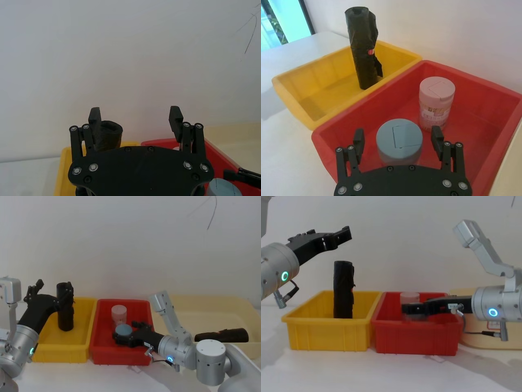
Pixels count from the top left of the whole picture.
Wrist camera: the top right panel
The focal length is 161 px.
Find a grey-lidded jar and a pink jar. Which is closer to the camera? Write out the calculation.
Grey-lidded jar: at (398, 140), depth ~ 16.2 cm
Pink jar: at (436, 102), depth ~ 21.3 cm
Compare the depths: 16.2 < 21.3
Closer to the camera: grey-lidded jar
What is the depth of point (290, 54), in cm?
51.5
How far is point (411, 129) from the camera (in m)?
0.171
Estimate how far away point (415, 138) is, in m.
0.163
